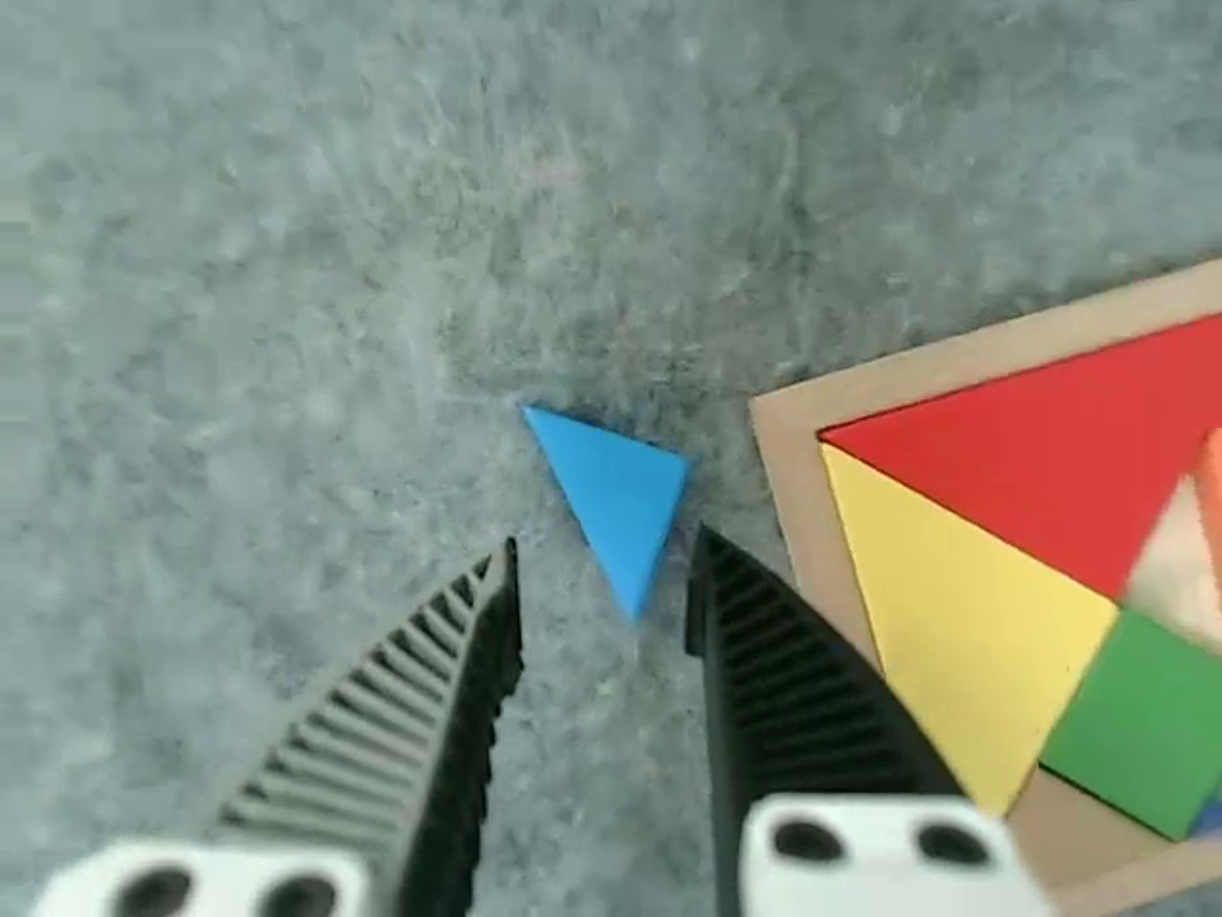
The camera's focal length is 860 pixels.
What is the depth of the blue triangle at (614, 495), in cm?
16.8
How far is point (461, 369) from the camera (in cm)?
17.5
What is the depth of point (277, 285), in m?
0.173
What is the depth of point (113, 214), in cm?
17.3
